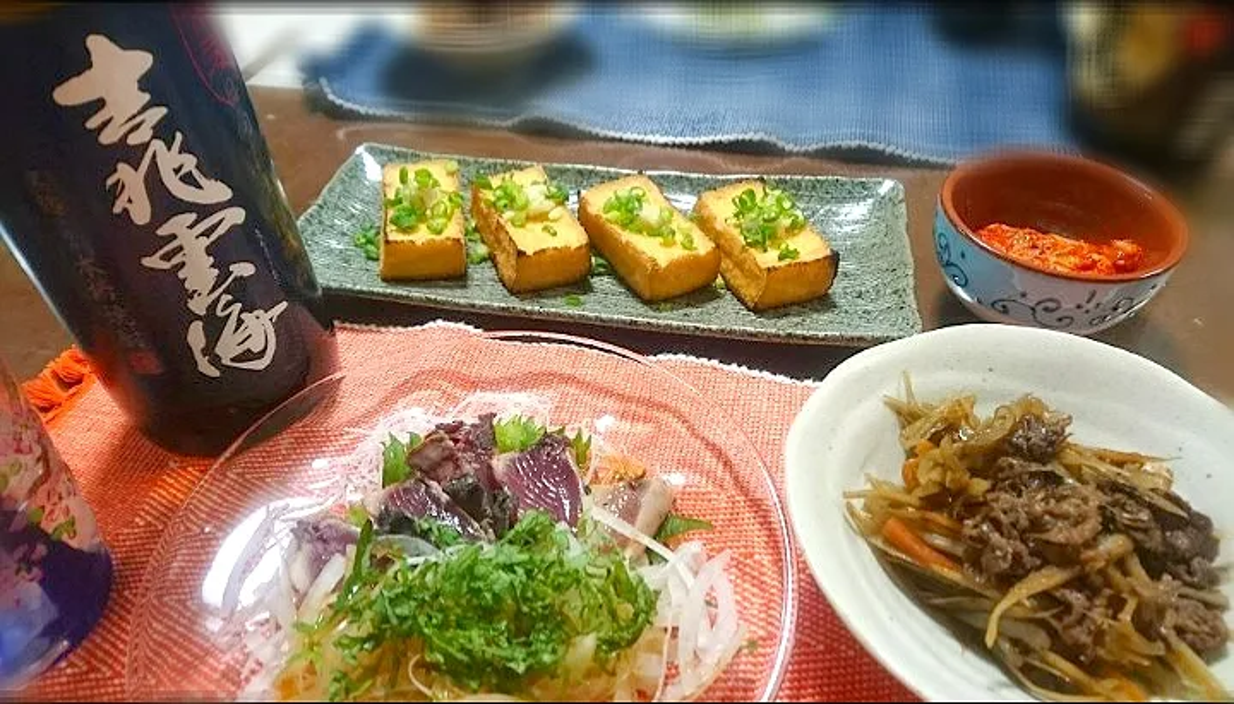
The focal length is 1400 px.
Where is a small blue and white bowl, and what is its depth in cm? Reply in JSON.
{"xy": [1056, 213], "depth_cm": 61.7}
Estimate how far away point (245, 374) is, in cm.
52.1
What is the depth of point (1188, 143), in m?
0.65
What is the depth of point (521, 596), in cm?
44.4
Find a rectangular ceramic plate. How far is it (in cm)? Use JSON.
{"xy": [604, 298], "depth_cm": 63.4}
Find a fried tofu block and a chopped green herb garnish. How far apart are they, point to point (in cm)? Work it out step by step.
Fried tofu block: at (770, 262), depth ≈ 61.7 cm
Chopped green herb garnish: at (487, 610), depth ≈ 44.5 cm
Difference in the image plane ≈ 16.4 cm
Depth difference = 61.7 - 44.5 = 17.2 cm
Straight-line distance = sqrt(difference in the image plane^2 + depth difference^2) = sqrt(16.4^2 + 17.2^2) = 23.8 cm
